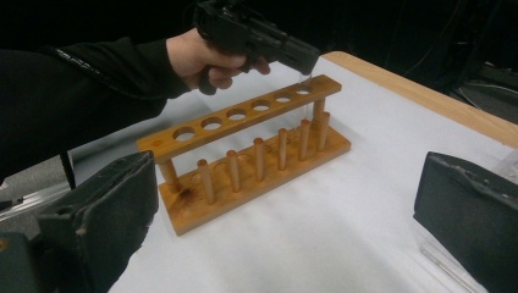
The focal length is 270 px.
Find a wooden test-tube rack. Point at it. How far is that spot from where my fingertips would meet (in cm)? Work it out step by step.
Where the fingertips would meet: pixel (279, 161), depth: about 11.2 cm
Wooden test-tube rack: pixel (204, 192), depth: about 27.1 cm
Ahead = object depth - fingertip depth = 27.1 - 11.2 = 15.9 cm
Right of the fingertips: about -6.4 cm
Down from the fingertips: about 4.1 cm
Straight-line distance = sqrt(ahead^2 + right^2 + down^2) = sqrt(15.9^2 + (-6.4)^2 + 4.1^2) = 17.6 cm
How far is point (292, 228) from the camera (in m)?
0.273
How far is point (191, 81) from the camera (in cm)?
34.7
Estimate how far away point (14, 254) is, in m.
0.048
